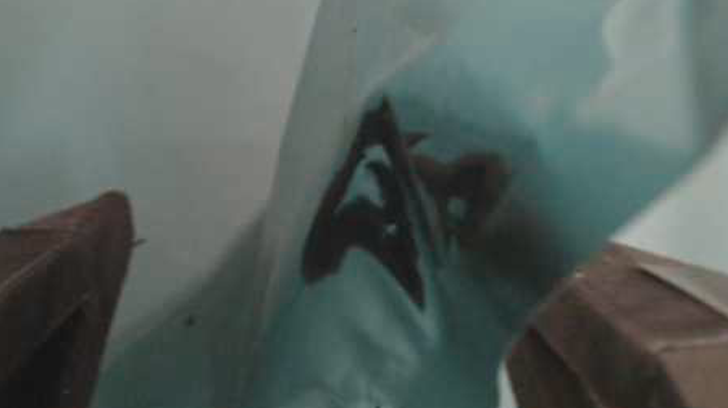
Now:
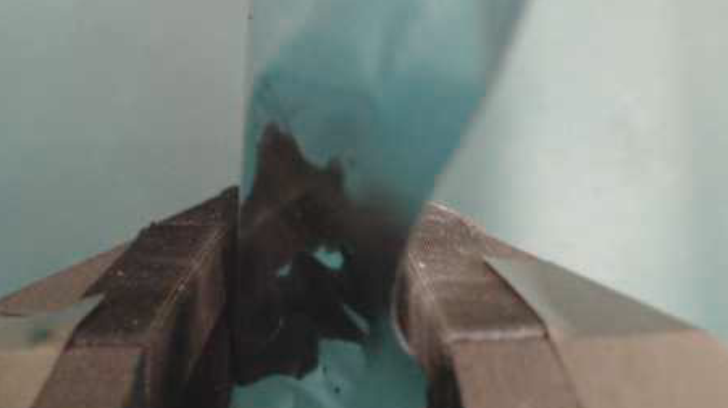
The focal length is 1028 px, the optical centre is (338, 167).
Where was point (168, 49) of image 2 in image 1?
[231, 63]
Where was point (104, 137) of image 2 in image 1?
[164, 141]
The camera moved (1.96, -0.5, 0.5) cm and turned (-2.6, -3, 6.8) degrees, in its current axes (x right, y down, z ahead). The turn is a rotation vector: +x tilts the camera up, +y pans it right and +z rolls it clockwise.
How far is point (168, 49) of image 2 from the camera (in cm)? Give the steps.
Same point in image 1: (231, 63)
Lens distortion: small
Corrected for the turn = (231, 63) rotated by (2.6, 3, -6.8) degrees = (270, 27)
Shift in x = 270 - 168 = 102 px
Pixels from centre = 270 - 338 = -68 px
Depth = (focal length · move right - pixels from centre · move ahead) / shift = (1028 · 1.96 - (-68) · 0.5) / 102 = (2014.88 - (-34)) / 102 = 2048.88 / 102 = 20.1 cm
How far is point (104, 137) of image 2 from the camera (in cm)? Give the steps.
Same point in image 1: (164, 141)
Lens distortion: small
Corrected for the turn = (164, 141) rotated by (2.6, 3, -6.8) degrees = (214, 112)
Shift in x = 214 - 104 = 110 px
Pixels from centre = 214 - 338 = -124 px
Depth = (focal length · move right - pixels from centre · move ahead) / shift = (1028 · 1.96 - (-124) · 0.5) / 110 = (2014.88 - (-62)) / 110 = 2076.88 / 110 = 18.9 cm
